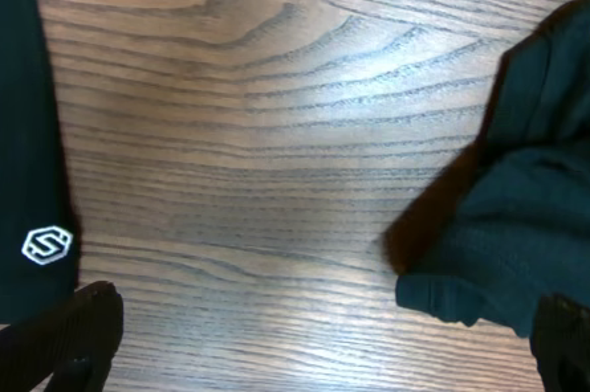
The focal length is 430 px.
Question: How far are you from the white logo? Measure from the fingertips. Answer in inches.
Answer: About 6.4 inches from the white logo.

